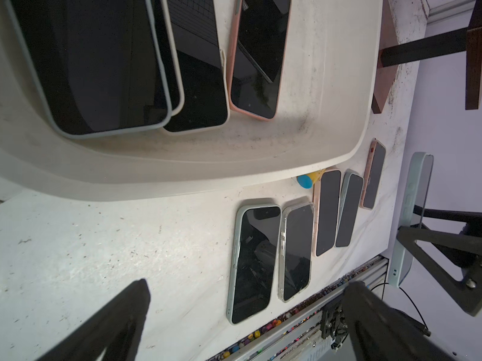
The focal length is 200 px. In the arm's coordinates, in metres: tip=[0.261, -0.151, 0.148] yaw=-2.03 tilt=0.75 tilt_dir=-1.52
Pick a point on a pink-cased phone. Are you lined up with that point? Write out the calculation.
Pink-cased phone: at (256, 58)
Spot straight below the gripper: (161, 217)
Gap right in the picture ≈ 0.108 m
Gap up in the picture ≈ 0.158 m
Picture right, in the arm's axes = (cos(yaw), sin(yaw)) = (cos(-2.03), sin(-2.03)) = (-0.443, -0.896)
Picture up, in the arm's axes = (-sin(yaw), cos(yaw)) = (0.896, -0.443)
Move = gap right · picture right + gap up · picture up = 0.108 · (-0.443, -0.896) + 0.158 · (0.896, -0.443) = (0.094, -0.167) m
Target = tip + move = (0.261, -0.151) + (0.094, -0.167) = (0.355, -0.318) m
Length of the move = √(0.094² + (-0.167)²) = 0.192 m
Lined up (within 0.02 m)? 0.192 ≥ 0.02, so no
